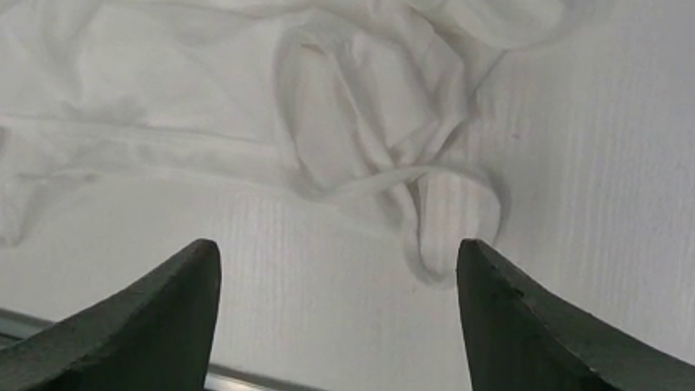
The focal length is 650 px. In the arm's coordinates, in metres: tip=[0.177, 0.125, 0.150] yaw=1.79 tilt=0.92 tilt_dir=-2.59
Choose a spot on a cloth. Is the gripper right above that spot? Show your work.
Cloth: at (263, 12)
Where the gripper would land: (468, 201)
Error right in the picture ~ -0.092 m
Error up in the picture ~ 0.085 m
Picture right, in the arm's axes = (cos(yaw), sin(yaw)) = (cos(1.79), sin(1.79)) = (-0.217, 0.976)
Picture up, in the arm's axes = (-sin(yaw), cos(yaw)) = (-0.976, -0.217)
Move = error right * picture right + error up * picture up = -0.092 * (-0.217, 0.976) + 0.085 * (-0.976, -0.217) = (-0.063, -0.108) m
New position = tip + move = (0.177, 0.125) + (-0.063, -0.108) = (0.114, 0.017) m
Length of the move = sqrt((-0.063)**2 + (-0.108)**2) = 0.125 m
Lined up (within 0.02 m)? 0.125 >= 0.02, so no
